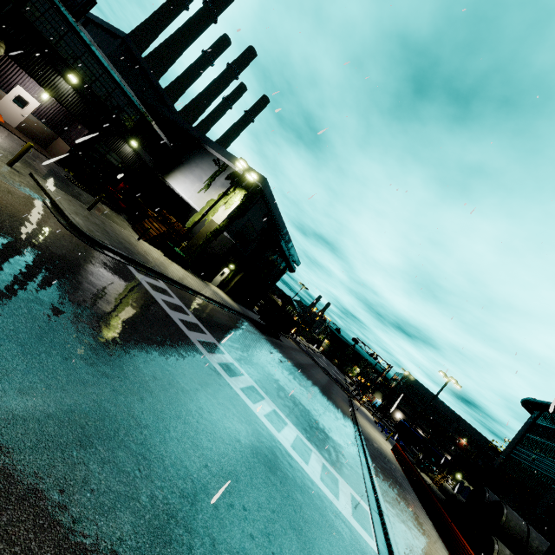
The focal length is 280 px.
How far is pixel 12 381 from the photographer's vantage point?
4109 mm

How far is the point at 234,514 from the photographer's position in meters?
5.25

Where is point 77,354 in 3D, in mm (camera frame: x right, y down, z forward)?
(-4066, 1561, 5645)

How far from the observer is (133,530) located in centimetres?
367

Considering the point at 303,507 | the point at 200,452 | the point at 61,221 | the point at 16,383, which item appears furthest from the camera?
the point at 61,221

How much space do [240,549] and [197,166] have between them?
28.4m

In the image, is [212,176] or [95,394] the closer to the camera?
[95,394]

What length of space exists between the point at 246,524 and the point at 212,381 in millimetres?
4756

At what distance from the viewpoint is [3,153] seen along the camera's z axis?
12953 mm

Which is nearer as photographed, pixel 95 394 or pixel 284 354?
pixel 95 394

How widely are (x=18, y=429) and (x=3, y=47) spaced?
57.3 feet

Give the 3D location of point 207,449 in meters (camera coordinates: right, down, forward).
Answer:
(-1.58, 3.89, 6.27)

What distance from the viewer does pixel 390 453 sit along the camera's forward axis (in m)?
26.3

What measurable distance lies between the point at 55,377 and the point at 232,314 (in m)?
21.5

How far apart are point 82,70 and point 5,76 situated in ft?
14.8

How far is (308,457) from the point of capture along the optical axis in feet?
34.4

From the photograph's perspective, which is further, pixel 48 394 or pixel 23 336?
pixel 23 336

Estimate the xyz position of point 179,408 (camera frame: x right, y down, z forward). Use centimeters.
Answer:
(-240, 319, 678)

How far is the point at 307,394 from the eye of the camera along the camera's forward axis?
21125mm

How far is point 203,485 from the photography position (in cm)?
527

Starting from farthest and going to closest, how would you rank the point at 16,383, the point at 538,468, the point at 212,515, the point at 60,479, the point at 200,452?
the point at 538,468
the point at 200,452
the point at 212,515
the point at 16,383
the point at 60,479

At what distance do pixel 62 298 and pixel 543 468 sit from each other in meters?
37.6

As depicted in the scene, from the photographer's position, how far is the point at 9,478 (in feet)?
10.3
